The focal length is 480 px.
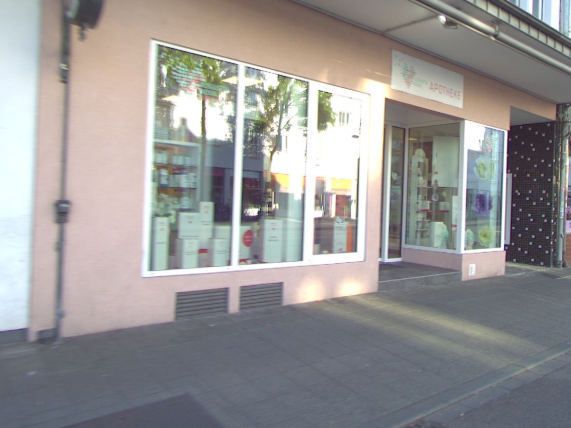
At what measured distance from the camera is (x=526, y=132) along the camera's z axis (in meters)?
11.0

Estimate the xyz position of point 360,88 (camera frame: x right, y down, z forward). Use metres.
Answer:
(1.02, -1.64, 6.50)

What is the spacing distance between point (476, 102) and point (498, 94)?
817 mm

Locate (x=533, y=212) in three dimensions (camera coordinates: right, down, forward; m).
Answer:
(5.66, -0.04, 10.92)

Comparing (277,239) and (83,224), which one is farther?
(277,239)

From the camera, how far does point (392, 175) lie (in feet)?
29.2

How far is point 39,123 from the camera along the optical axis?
13.5 ft

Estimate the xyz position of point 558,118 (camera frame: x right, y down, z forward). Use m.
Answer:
(6.04, -2.03, 10.47)

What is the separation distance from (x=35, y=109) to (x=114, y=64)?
0.80m

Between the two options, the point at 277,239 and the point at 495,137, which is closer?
the point at 277,239

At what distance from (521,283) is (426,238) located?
1879 mm

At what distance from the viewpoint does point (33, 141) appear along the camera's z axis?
4.13m

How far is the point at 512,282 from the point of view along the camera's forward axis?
8256 mm

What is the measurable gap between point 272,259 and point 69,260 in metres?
2.33

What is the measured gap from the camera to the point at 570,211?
11.1 metres

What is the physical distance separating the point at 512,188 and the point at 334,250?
7000 millimetres

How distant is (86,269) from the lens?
4.41 metres

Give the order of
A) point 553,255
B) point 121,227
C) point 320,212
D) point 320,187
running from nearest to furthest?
point 121,227
point 320,187
point 320,212
point 553,255

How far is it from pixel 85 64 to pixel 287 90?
247 centimetres

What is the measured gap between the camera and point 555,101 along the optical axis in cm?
1030

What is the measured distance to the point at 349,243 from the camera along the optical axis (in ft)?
22.0

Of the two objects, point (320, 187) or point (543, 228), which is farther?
point (543, 228)

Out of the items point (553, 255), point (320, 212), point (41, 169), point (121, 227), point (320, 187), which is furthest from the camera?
point (553, 255)
